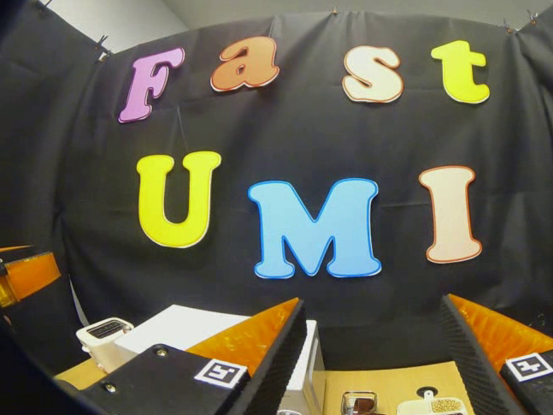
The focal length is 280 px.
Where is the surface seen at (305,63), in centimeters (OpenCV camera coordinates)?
(5.8, -49.8, 73.4)

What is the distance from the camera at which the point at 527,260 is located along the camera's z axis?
513 mm

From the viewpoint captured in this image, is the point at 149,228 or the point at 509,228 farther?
the point at 149,228

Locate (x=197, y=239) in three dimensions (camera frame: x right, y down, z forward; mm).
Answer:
(-234, 103, 758)

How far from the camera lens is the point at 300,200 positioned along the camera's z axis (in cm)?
71.0

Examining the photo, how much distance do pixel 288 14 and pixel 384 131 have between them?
64.1 cm

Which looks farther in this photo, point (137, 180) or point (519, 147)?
point (137, 180)

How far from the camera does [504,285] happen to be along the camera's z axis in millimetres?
548

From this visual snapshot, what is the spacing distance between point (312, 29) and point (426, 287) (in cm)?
98.8

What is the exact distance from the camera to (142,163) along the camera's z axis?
79.0 centimetres

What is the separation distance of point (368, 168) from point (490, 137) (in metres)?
0.394

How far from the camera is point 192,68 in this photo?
0.793 m

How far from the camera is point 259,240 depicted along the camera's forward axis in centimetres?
73.1

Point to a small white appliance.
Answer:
[104, 339]

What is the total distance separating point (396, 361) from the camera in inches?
24.31

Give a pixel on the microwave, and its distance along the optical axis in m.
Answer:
(183, 324), 0.582 m

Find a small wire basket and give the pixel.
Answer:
(360, 410)

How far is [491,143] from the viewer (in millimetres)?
582

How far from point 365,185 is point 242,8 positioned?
2036mm
